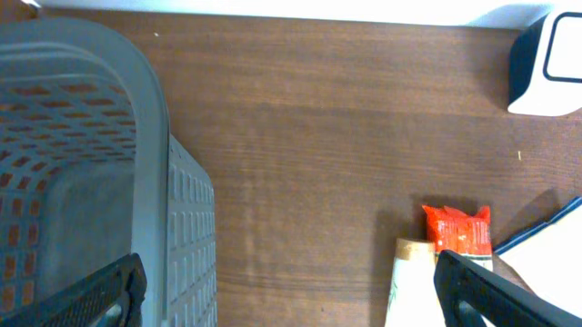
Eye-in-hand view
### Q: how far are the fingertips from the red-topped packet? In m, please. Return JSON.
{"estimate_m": 0.361}

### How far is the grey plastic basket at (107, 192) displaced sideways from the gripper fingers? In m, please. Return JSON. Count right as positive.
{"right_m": -0.271}

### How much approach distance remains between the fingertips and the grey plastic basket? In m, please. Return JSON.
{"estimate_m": 0.297}

